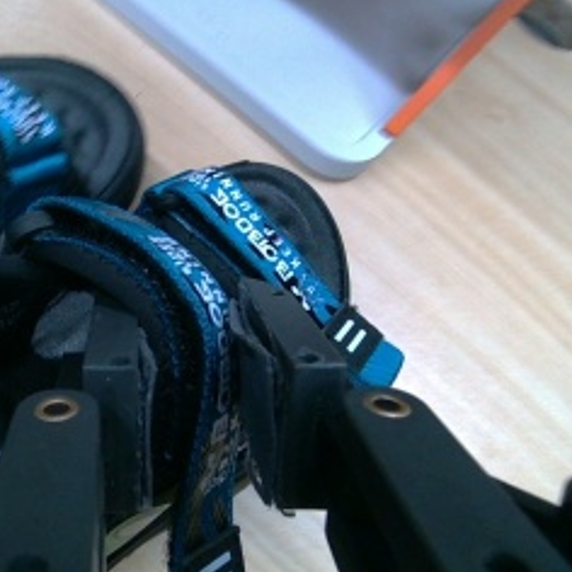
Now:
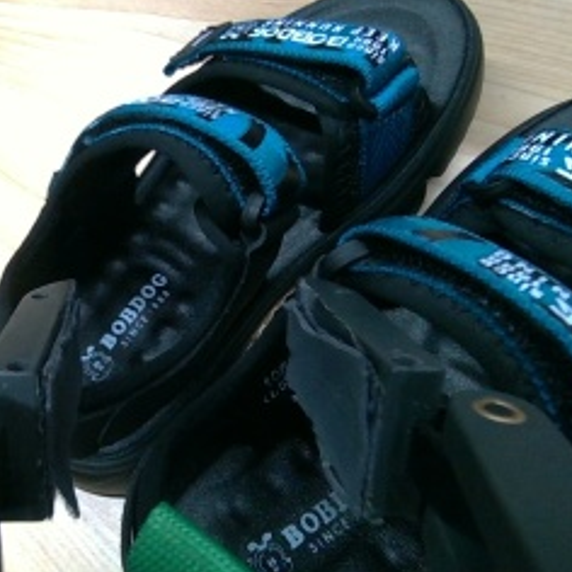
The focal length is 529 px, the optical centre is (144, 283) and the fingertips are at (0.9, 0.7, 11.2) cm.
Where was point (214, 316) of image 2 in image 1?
out of view
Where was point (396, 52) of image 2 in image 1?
[47, 136]
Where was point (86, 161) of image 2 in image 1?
out of view
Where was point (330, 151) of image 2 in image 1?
out of view
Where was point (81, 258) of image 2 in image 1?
out of view
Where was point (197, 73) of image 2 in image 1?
out of view
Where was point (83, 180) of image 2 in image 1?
out of view
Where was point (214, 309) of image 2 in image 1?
out of view
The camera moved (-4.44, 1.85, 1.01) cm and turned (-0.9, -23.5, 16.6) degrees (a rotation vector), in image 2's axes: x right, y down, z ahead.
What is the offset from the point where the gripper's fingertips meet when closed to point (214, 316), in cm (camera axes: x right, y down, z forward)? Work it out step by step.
Match in image 1: out of view, so can't triangulate
Depth by eye ≈ 12.4 cm
Right of the camera = (x - centre x) · depth / focal length = (214 - 144) · 12.4 / 529 = 1.6 cm
Down from the camera = (y - centre y) · depth / focal length = (316 - 283) · 12.4 / 529 = 0.8 cm
From the fingertips = (right, down, depth) - fingertips = (1.6, 0.8, 12.4) - (0.9, 0.7, 11.2) = (0.7, 0.1, 1.2) cm
Would the fingertips close on that exact spot? maybe
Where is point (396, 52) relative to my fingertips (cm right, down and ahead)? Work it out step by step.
Match in image 1: (47, 136)
Lens distortion: small
With the camera's turn undone = (47, 136) rotated by (0.9, 23.5, -16.6) degrees = (224, 130)
Parallax in x = 224 - 396 = -172 px
Pixels from centre = 224 - 144 = 80 px
Depth = (focal length · move right - pixels from centre · move ahead) / parallax = (529 · (-4.44) - 80 · 1.01) / (-172) = (-2348.76 - 80.8) / (-172) = -2429.56 / (-172) = 14.1 cm
Right of the camera = (x - centre x) · depth / focal length = (396 - 144) · 14.1 / 529 = 6.7 cm
Down from the camera = (y - centre y) · depth / focal length = (52 - 283) · 14.1 / 529 = -6.2 cm
From the fingertips = (right, down, depth) - fingertips = (6.7, -6.2, 14.1) - (0.9, 0.7, 11.2) = (5.8, -6.9, 2.9) cm
Would the fingertips close on that exact spot? no
